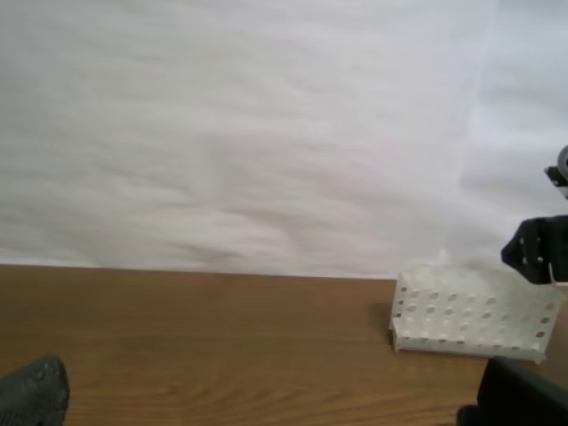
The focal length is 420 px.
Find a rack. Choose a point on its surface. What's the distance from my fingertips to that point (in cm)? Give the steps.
Where the fingertips would meet: pixel (272, 382), depth ≈ 9.7 cm
Rack: pixel (472, 314), depth ≈ 50.0 cm
Ahead = object depth − fingertip depth = 50.0 − 9.7 = 40.3 cm
Right of the fingertips ≈ 23.8 cm
Down from the fingertips ≈ 6.9 cm
Total distance = √(ahead² + right² + down²) = √(40.3² + 23.8² + 6.9²) = 47.3 cm
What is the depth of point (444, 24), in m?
0.550
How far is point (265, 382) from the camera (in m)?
0.454
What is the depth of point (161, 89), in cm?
57.4
